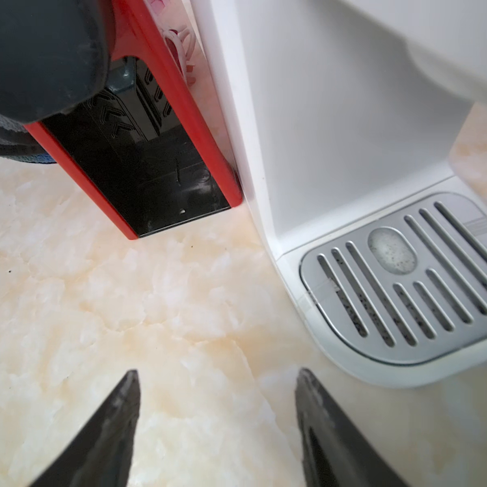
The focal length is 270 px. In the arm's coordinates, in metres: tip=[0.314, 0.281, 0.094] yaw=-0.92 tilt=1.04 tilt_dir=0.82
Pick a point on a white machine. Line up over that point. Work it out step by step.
White machine: at (414, 283)
Where the gripper would land: (257, 399)
Error right in the picture ~ 0.092 m
Error up in the picture ~ 0.050 m
Picture right, in the arm's axes = (cos(yaw), sin(yaw)) = (cos(-0.92), sin(-0.92)) = (0.606, -0.796)
Picture up, in the arm's axes = (-sin(yaw), cos(yaw)) = (0.796, 0.606)
Move = error right * picture right + error up * picture up = 0.092 * (0.606, -0.796) + 0.050 * (0.796, 0.606) = (0.096, -0.043) m
New position = tip + move = (0.314, 0.281) + (0.096, -0.043) = (0.410, 0.238) m
Length of the move = sqrt(0.096**2 + (-0.043)**2) = 0.105 m
Lined up before moving (within 0.02 m)? 0.105 >= 0.02, so no
